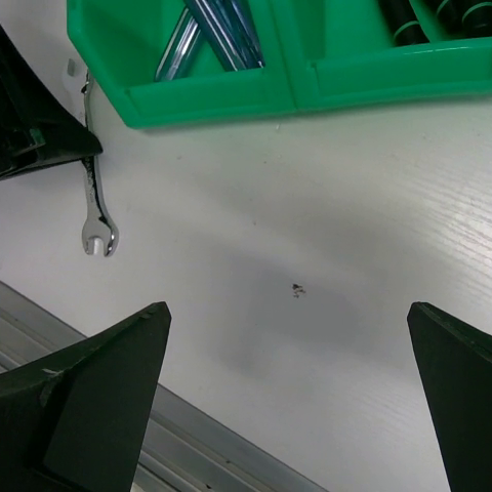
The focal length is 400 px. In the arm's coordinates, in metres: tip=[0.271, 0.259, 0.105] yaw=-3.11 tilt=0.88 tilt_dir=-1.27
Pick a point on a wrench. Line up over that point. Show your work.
Wrench: at (99, 228)
Spot straight below the gripper: (345, 284)
Gap right in the image ≈ -0.192 m
Gap up in the image ≈ 0.041 m
Image right, in the arm's axes = (cos(yaw), sin(yaw)) = (cos(-3.11), sin(-3.11)) = (-1.000, -0.032)
Image up, in the arm's axes = (-sin(yaw), cos(yaw)) = (0.032, -1.000)
Move = gap right × image right + gap up × image up = -0.192 × (-1.000, -0.032) + 0.041 × (0.032, -1.000) = (0.193, -0.035) m
Goal = tip + move = (0.271, 0.259) + (0.193, -0.035) = (0.464, 0.224) m
Length of the move = √(0.193² + (-0.035)²) = 0.196 m
Lined up before the move (within 0.02 m)? 0.196 ≥ 0.02, so no
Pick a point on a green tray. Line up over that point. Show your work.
Green tray: at (353, 76)
Spot straight below the gripper: (345, 284)
Gap right in the image ≈ 0.013 m
Gap up in the image ≈ 0.117 m
Image right, in the arm's axes = (cos(yaw), sin(yaw)) = (cos(-3.11), sin(-3.11)) = (-1.000, -0.032)
Image up, in the arm's axes = (-sin(yaw), cos(yaw)) = (0.032, -1.000)
Move = gap right × image right + gap up × image up = 0.013 × (-1.000, -0.032) + 0.117 × (0.032, -1.000) = (-0.009, -0.117) m
Goal = tip + move = (0.271, 0.259) + (-0.009, -0.117) = (0.262, 0.142) m
Length of the move = √((-0.009)² + (-0.117)²) = 0.117 m
Lined up before the move (within 0.02 m)? 0.117 ≥ 0.02, so no
